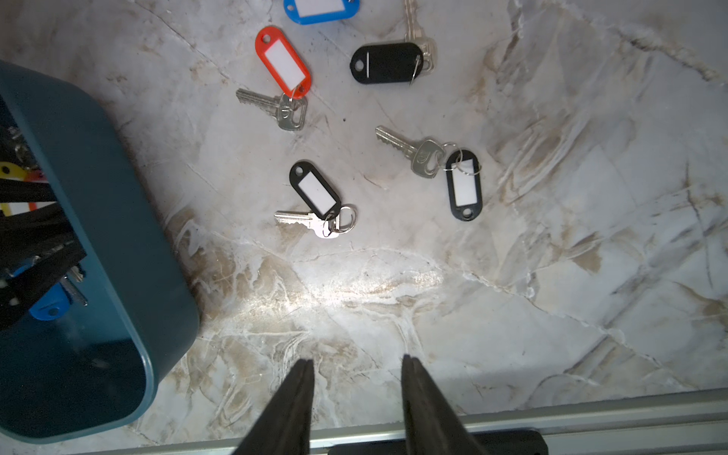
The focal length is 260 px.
I can touch the red-tagged key at (274, 49) with my fingertips by moving six centimetres to the left, eleven centimetres up and fourteen centimetres forward.
To center the black-tagged key at (382, 63) on the tool axis, the gripper moves one centimetre to the right and ten centimetres up.
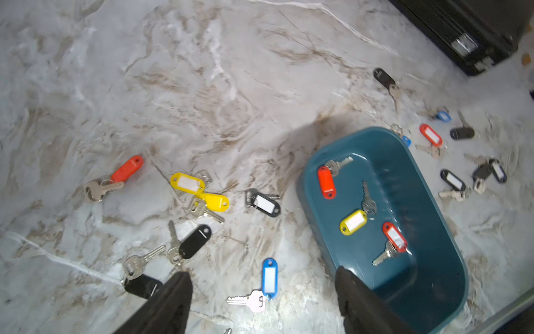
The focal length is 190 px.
I can touch the teal storage box at (420, 282) with my fingertips by moving twenty-three centimetres to the right, seventeen centimetres down and twelve centimetres forward.
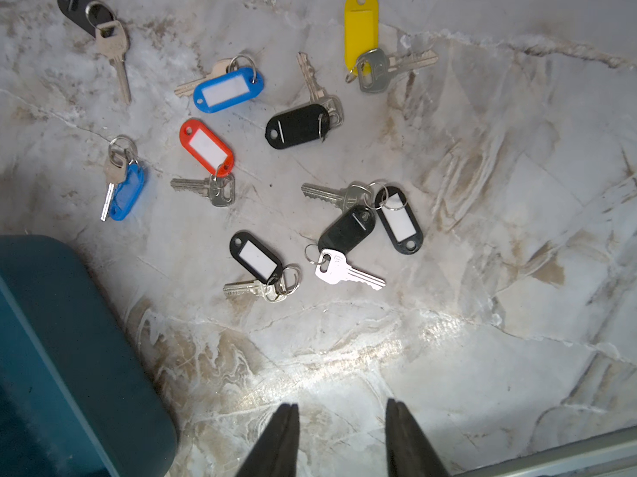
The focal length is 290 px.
I can touch the yellow tag at (362, 20) with my fingertips by moving one centimetre to the right, thirteen centimetres up and seventeen centimetres forward.
